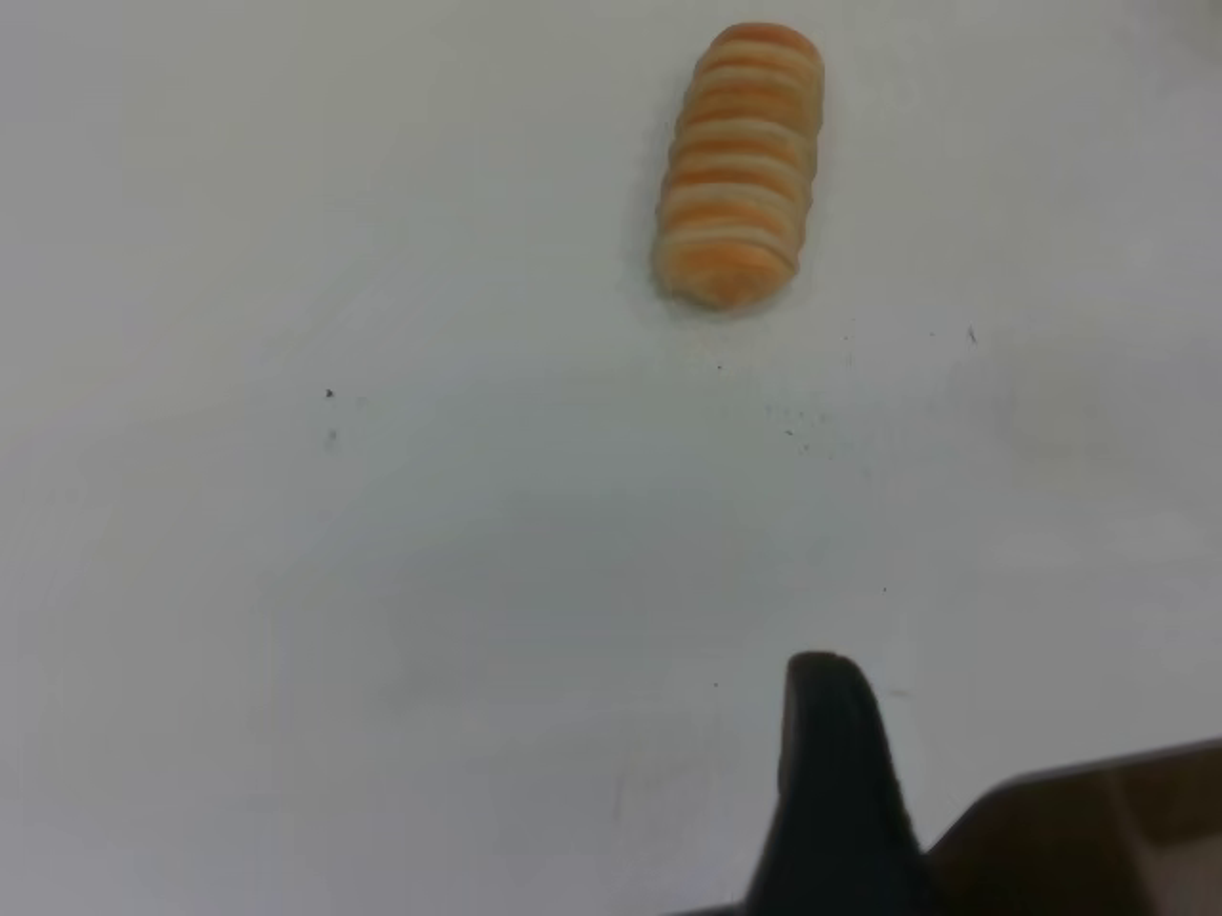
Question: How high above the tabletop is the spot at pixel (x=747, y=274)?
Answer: 1in

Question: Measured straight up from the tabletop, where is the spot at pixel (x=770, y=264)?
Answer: 1in

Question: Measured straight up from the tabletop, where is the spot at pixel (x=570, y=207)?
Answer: 0in

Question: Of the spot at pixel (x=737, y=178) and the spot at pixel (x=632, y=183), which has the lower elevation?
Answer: the spot at pixel (x=632, y=183)

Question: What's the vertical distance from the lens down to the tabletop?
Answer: 17in

